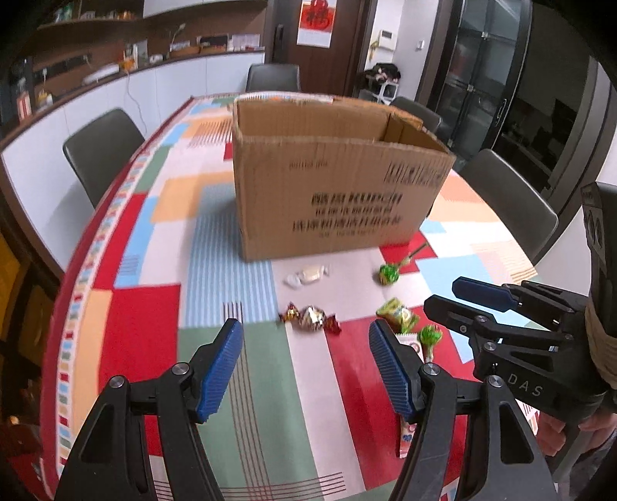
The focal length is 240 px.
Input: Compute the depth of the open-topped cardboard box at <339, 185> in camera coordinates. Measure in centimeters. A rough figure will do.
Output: 21
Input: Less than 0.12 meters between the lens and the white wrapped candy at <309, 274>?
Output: no
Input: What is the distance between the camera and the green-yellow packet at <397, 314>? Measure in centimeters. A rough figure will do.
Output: 24
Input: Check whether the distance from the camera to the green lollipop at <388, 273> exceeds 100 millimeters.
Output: yes
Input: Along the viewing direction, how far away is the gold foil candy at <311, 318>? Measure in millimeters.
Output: 222
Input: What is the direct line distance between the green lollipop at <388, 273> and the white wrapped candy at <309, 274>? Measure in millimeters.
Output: 92
